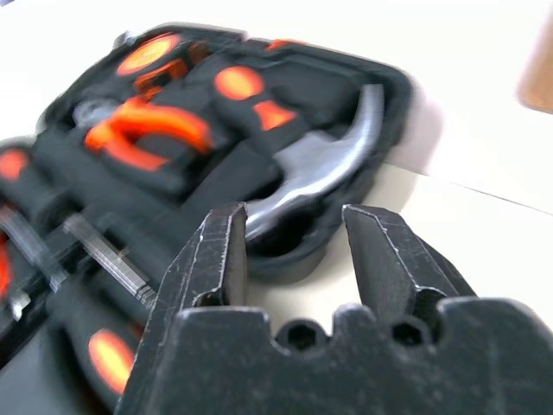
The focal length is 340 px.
Operator: Where along the depth axis is the spot at pixel column 464, row 89, counting from the camera? In cm, please.
Robot: 21.2
Operator: Tell me the distance between the spot at pixel column 464, row 89 and the spot at pixel column 435, row 125. In cm, please.
Robot: 3.8
Operator: Depth estimate for the spot at pixel column 104, row 309, please. In cm, please.
Robot: 15.1
Operator: farther from camera: the spot at pixel column 519, row 209 than the spot at pixel column 62, row 171?
Robot: No
Operator: Need depth of the spot at pixel column 70, row 292 from the camera. In cm, please.
Robot: 15.8
Operator: what is distance of the spot at pixel column 352, row 239 to the camera
In cm, please.
Robot: 10.3
